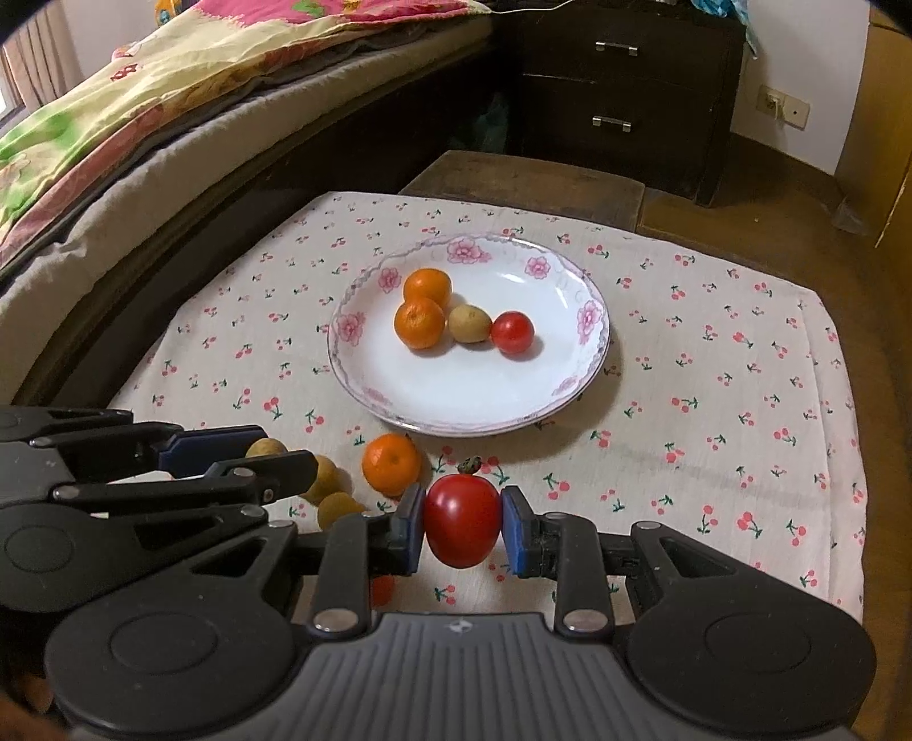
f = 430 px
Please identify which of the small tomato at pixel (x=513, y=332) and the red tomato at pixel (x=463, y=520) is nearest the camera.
The red tomato
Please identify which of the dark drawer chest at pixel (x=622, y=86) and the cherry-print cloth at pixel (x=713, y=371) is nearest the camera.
The cherry-print cloth
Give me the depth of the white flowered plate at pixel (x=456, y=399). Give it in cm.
26.8cm
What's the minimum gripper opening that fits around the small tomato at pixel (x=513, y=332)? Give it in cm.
2.9cm
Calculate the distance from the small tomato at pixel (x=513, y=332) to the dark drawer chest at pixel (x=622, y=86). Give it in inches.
33.7in
